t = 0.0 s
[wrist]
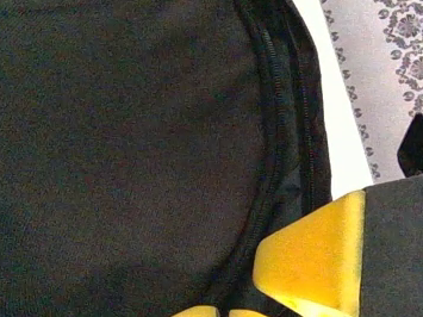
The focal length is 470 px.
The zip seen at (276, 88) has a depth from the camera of 29.1 cm.
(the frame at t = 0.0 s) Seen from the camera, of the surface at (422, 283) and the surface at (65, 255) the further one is the surface at (65, 255).
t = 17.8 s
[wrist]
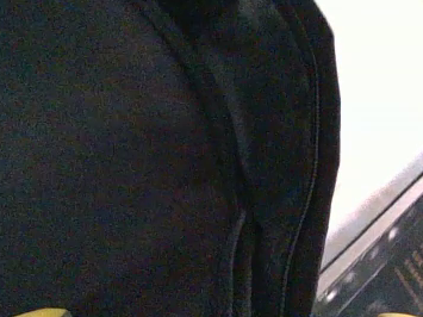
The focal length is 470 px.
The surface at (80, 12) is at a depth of 19.0 cm.
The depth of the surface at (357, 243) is 26.8 cm.
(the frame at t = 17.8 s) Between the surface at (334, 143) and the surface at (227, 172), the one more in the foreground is the surface at (334, 143).
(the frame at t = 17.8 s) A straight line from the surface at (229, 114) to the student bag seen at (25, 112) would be 8.2 cm long.
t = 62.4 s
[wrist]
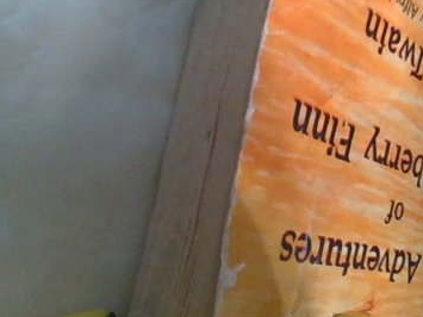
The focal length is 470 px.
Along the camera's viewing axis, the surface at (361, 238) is 10.1 cm out.
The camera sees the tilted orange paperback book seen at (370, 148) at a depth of 10.0 cm.
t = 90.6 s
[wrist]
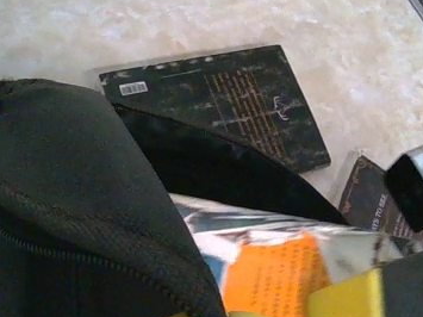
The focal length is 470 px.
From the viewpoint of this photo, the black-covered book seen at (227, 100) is 47.3 cm away.
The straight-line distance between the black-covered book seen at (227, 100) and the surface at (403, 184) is 23.4 cm.
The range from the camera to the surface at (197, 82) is 46.8 cm.
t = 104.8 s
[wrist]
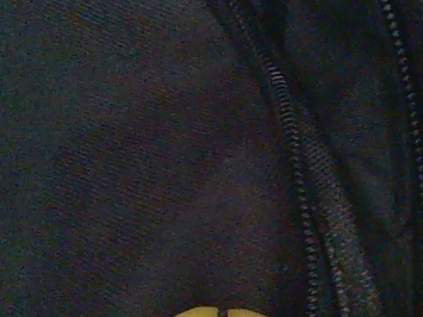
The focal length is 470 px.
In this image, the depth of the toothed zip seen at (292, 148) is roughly 11.7 cm.
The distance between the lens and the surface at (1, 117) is 12.0 cm.
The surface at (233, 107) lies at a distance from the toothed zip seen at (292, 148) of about 1.9 cm.
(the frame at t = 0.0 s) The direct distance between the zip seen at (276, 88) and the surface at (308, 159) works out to 5.0 cm.
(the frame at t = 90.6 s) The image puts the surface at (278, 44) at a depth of 52.1 cm.
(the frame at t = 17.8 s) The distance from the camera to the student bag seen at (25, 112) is 17.9 cm.
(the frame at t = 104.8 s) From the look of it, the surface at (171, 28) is 12.3 cm from the camera.
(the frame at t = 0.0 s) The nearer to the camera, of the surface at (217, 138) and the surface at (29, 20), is the surface at (29, 20).
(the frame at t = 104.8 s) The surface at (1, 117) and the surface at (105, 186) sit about 3.2 cm from each other.
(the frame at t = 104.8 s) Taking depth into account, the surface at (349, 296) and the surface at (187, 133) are 5.6 cm apart.
